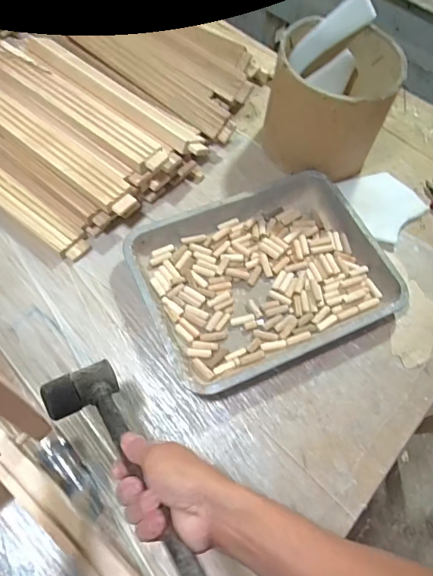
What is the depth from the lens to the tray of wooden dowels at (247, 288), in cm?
72.2
